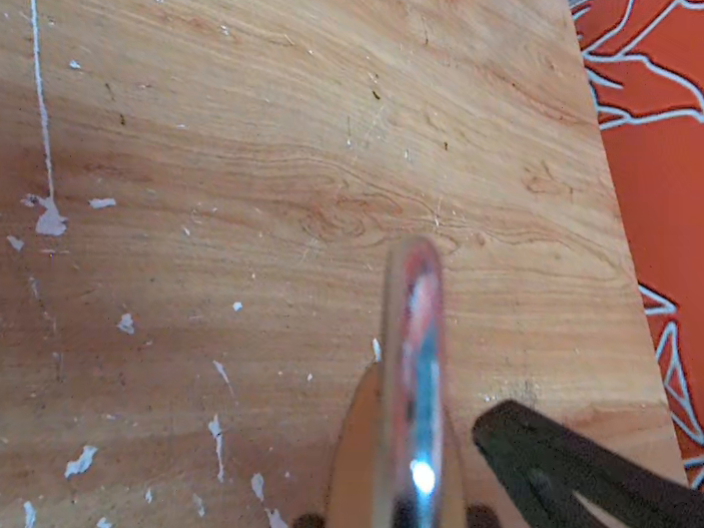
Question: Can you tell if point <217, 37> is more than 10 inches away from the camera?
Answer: Yes.

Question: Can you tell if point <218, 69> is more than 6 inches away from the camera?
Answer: Yes.

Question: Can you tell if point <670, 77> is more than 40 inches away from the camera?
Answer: No.

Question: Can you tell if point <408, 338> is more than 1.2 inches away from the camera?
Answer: Yes.

